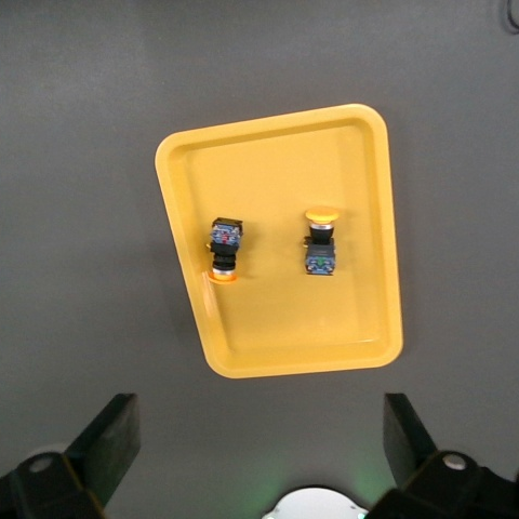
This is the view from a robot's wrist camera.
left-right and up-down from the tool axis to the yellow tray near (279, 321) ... right by 0.013 m; down by 0.070 m
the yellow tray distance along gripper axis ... 0.403 m
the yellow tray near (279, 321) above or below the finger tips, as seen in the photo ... above
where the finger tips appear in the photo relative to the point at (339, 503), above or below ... above
